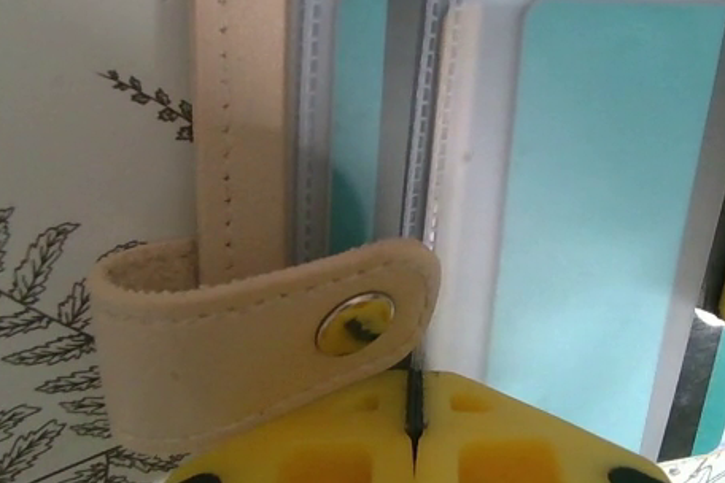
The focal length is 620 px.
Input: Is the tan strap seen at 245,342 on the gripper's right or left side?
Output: With the gripper as reference, the tan strap seen at 245,342 sits to the left.
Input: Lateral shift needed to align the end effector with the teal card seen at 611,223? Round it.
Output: Compared with the fingertips, the teal card seen at 611,223 sits off to the side by 3 cm to the right.
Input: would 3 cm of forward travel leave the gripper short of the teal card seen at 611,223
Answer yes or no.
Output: No
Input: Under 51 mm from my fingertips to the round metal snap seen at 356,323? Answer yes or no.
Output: Yes
